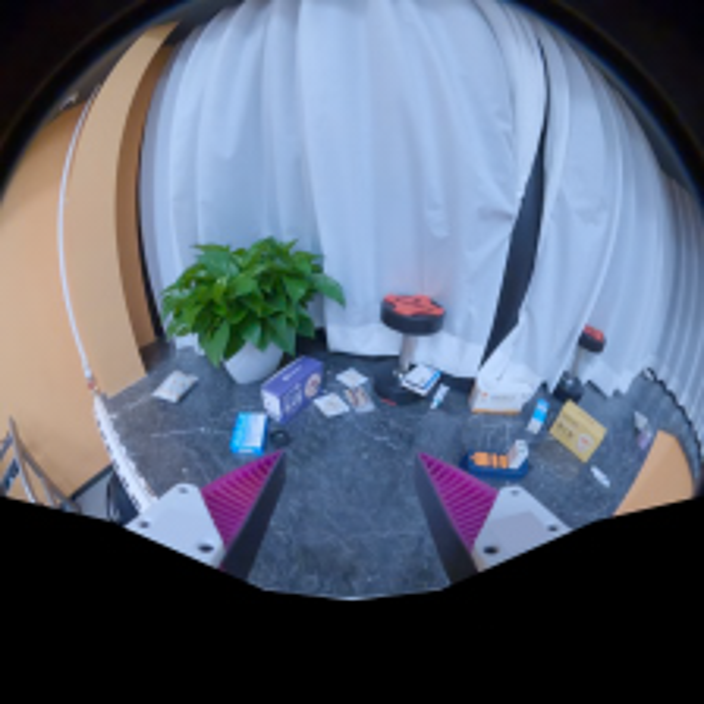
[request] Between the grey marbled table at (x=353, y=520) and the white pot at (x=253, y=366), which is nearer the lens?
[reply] The grey marbled table
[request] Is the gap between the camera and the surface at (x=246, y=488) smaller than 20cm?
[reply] Yes
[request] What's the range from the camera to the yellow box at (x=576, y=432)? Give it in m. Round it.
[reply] 0.54m
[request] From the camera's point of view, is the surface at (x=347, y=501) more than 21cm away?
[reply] Yes
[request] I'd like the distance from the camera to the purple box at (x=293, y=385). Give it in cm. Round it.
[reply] 65cm
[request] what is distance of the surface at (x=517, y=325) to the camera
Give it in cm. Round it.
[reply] 66cm
